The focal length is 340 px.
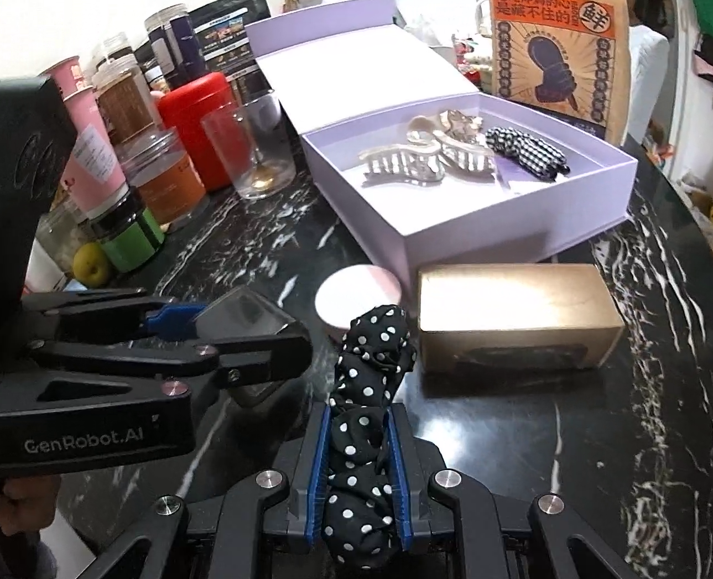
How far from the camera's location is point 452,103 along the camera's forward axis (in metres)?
0.346

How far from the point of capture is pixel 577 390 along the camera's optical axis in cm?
14.4

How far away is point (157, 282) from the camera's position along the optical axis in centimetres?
30.1

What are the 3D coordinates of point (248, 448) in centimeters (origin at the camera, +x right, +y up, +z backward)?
(-5.9, -8.4, -16.2)

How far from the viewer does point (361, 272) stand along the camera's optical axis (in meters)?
0.207

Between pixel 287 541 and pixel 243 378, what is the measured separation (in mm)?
62

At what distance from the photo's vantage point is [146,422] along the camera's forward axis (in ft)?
0.217

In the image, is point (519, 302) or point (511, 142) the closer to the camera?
point (519, 302)

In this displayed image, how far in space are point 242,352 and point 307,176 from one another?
0.997 ft

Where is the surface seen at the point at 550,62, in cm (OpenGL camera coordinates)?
(20.5, 25.2, -26.3)

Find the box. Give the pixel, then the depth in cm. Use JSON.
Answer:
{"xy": [503, 222], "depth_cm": 17.9}

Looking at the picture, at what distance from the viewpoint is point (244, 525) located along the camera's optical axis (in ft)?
0.186

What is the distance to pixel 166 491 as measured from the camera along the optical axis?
0.148 meters

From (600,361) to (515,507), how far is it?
4.76 inches

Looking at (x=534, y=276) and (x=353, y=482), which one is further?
(x=534, y=276)

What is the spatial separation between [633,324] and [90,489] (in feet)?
1.243

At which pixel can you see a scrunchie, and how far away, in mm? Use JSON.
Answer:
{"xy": [365, 443], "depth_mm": 100}

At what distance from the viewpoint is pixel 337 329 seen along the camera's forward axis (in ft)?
0.602

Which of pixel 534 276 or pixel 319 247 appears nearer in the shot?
pixel 534 276
